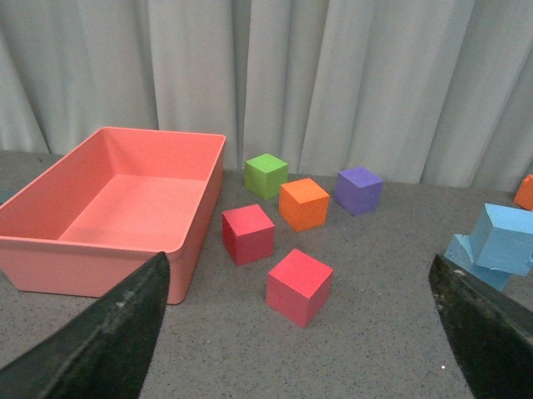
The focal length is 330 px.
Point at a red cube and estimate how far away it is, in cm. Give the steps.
Position in the image: (298, 285)
Opposite edges: (280, 312), (315, 259)
Apparent size = √((315 - 280)² + (312 - 259)²) = 64 px
Actual size ≈ 8.0 cm
Depth = focal length · actual size / apparent size = 330 · 8.0 / 64 = 41.2 cm
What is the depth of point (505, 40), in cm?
56.7
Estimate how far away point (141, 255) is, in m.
0.36
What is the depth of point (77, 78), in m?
0.67
